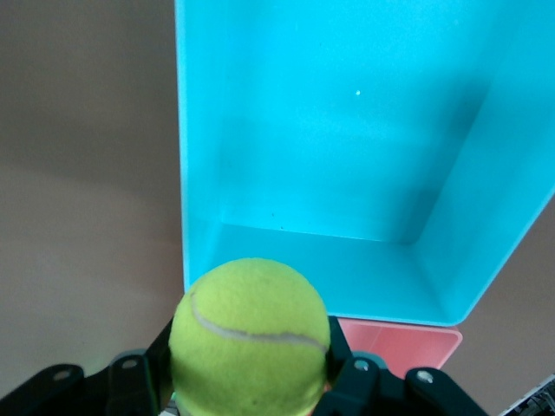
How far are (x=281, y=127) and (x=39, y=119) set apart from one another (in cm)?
21.3

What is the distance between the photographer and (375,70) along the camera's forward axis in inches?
10.77

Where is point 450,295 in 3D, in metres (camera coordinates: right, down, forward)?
(0.152, 0.077, 0.297)

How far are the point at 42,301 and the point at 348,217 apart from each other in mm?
392

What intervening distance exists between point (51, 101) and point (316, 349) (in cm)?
29.9

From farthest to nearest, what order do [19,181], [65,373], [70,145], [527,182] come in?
[19,181] > [70,145] > [527,182] > [65,373]

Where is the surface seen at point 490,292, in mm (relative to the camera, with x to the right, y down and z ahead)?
(267, 106, 422)

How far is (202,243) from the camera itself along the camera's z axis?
0.286 metres

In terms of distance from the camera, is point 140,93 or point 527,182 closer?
point 527,182

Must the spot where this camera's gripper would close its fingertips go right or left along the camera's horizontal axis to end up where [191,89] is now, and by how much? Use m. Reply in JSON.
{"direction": "left", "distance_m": 0.039}

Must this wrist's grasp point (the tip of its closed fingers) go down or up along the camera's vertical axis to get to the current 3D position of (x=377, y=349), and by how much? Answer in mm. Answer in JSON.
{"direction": "down", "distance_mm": 130}

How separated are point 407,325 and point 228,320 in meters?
0.228

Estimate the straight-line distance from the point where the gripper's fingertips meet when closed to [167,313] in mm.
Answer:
311

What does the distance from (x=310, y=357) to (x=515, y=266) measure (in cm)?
38.8

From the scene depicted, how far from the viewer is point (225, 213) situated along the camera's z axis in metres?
0.350

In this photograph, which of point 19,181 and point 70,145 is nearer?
point 70,145

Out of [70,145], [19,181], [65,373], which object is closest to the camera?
[65,373]

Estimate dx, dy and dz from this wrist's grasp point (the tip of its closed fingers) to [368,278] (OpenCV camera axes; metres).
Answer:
(0.097, 0.007, 0.160)

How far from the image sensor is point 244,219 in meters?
0.355

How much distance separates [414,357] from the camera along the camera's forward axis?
37.4cm

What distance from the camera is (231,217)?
0.354 m

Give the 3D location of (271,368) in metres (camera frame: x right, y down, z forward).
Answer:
(-0.003, 0.055, 0.114)

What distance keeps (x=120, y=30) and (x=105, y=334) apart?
1.270 ft

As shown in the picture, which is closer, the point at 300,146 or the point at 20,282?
the point at 300,146

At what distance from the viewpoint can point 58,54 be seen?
263 millimetres

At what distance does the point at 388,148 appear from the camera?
1.022ft

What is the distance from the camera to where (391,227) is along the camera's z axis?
1.185 feet
